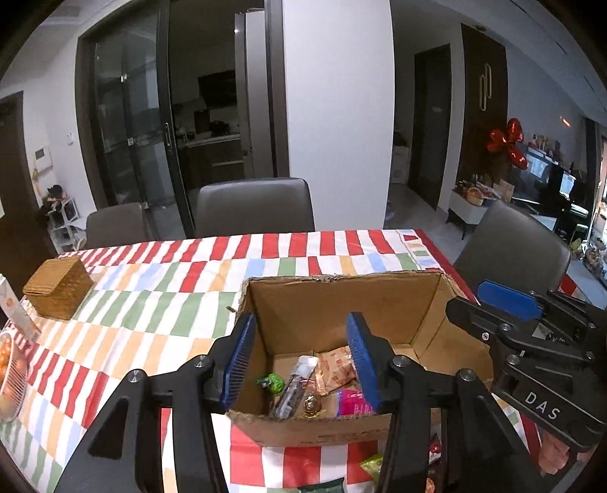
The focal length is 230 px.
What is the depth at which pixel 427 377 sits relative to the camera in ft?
0.22

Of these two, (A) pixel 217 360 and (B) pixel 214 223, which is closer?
(A) pixel 217 360

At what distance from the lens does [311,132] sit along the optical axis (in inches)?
44.84

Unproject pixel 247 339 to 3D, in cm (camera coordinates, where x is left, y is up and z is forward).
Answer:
(2.5, -3.8, 10.2)

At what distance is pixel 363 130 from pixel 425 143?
7.044 feet

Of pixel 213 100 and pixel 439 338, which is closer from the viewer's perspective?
pixel 439 338

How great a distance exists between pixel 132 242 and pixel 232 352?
2.609 ft

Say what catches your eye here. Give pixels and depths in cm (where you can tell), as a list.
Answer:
- green sweet (273,383): 26.3 cm
- open cardboard box (334,303): 26.3 cm
- wicker box (59,288)
- fruit bowl (11,379)

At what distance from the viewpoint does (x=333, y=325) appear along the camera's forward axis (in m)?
0.29

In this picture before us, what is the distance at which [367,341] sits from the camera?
0.306ft

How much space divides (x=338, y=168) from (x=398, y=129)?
2.75 metres

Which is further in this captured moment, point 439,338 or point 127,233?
point 127,233

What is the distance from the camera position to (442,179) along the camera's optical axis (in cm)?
229.4

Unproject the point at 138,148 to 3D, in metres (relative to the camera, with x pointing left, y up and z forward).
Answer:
(1.136, 0.768, 1.206)

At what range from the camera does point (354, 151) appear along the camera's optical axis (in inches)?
47.22

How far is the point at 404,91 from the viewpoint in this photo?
2636 millimetres

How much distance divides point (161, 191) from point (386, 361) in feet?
5.86

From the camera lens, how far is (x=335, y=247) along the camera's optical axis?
564mm
